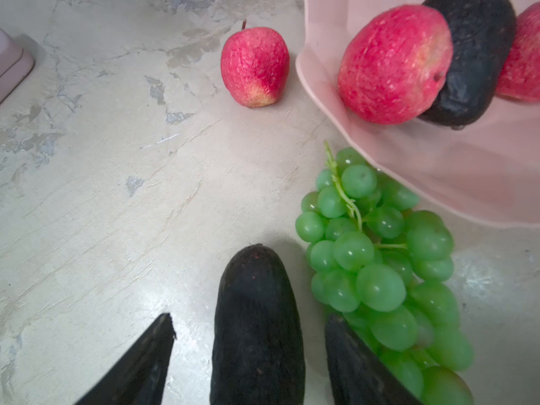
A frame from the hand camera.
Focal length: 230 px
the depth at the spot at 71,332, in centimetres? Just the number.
16.2

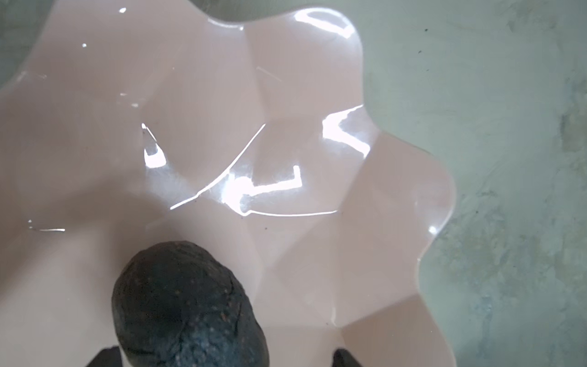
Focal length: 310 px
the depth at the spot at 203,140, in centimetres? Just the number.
15.7

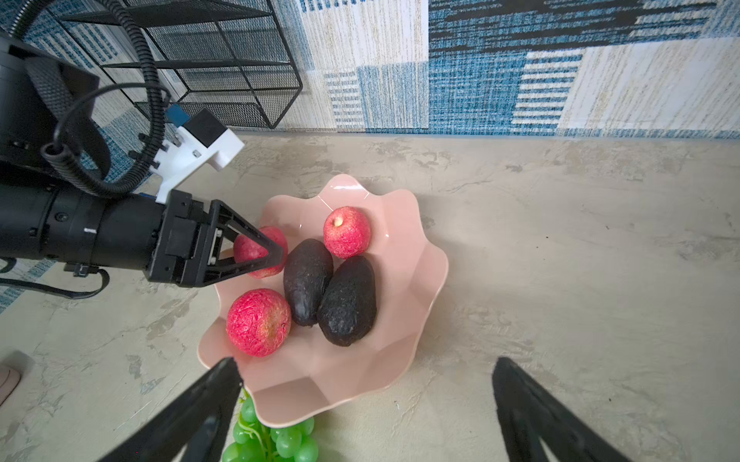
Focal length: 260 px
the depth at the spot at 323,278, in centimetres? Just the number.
27.7

